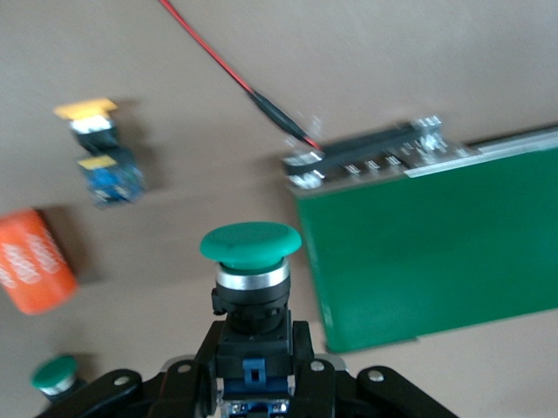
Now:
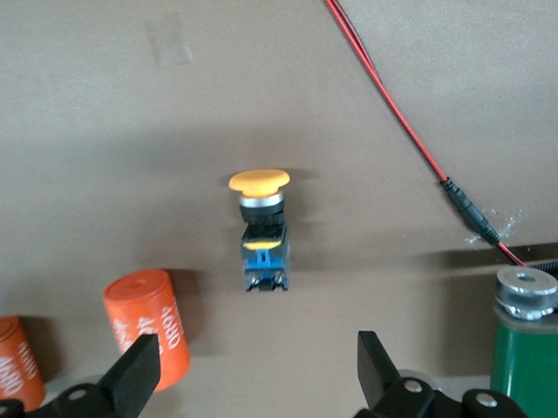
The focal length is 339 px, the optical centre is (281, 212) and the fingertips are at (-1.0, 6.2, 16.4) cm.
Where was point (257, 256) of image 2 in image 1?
[95, 175]
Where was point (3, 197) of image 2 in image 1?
out of view
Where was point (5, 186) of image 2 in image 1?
out of view
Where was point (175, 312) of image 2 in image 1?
[48, 241]
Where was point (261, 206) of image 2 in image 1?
[93, 132]
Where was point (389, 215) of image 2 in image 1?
[215, 129]
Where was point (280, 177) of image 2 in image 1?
[104, 102]
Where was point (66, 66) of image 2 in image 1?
out of view
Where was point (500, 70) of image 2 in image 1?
out of view
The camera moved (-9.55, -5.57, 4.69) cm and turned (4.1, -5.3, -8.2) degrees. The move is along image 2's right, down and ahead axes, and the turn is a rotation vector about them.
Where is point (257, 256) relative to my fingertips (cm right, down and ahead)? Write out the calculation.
Same point in image 1: (95, 175)
Lens distortion: small
With the camera's turn undone = (95, 175) rotated by (-4.1, 5.3, 8.2) degrees = (140, 178)
Parallax in x = 140 - 257 = -117 px
Pixels from centre = 140 - 281 = -141 px
Depth = (focal length × move right - pixels from centre × move ahead) / parallax = (339 × (-9.55) - (-141) × 4.69) / (-117) = (-3237.45 - (-661.29)) / (-117) = -2576.16 / (-117) = 22.0 cm
Right of the camera = (x - centre x) × depth / focal length = (257 - 281) × 22.0 / 339 = -1.6 cm
Down from the camera = (y - centre y) × depth / focal length = (256 - 212) × 22.0 / 339 = 2.9 cm
Offset = (right, down, depth) - fingertips = (-1.6, 2.9, 22.0) - (-1.0, 6.2, 16.4) = (-0.6, -3.3, 5.6) cm
If I closed now, would that point be between the fingertips? no
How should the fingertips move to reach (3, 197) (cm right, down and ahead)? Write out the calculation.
Same point in image 1: out of view, so can't triangulate
Depth by eye ≈ 25.6 cm
Right of the camera ≈ -21.3 cm
Down from the camera ≈ -1.2 cm
Offset = (right, down, depth) - fingertips = (-21.3, -1.2, 25.6) - (-1.0, 6.2, 16.4) = (-20.3, -7.4, 9.2) cm
If I closed now, would that point be between the fingertips? no
